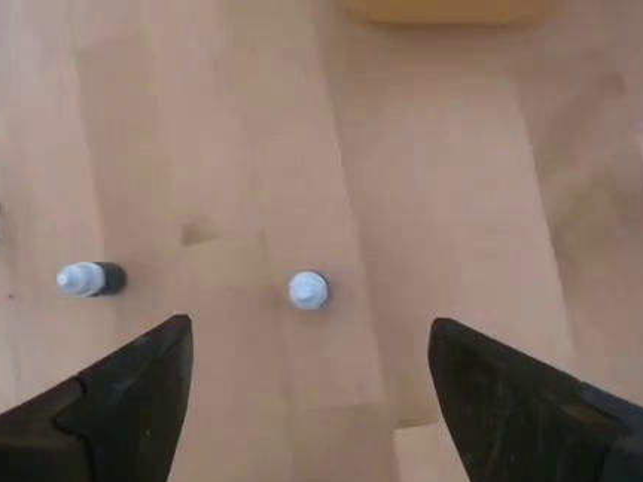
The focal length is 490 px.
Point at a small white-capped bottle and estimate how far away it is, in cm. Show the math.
Location: (308, 290)
Edge pixels: (289, 290), (328, 290)
Size in pixels = 328 - 289 = 39 px
True size: about 1.7 cm
Depth = focal length * true size / size in pixels = 490 * 1.7 / 39 = 21.4 cm
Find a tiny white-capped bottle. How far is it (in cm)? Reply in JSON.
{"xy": [87, 280], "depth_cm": 23.9}
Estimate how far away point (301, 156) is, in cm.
26.1
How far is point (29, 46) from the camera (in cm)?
29.5
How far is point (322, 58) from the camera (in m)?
0.26
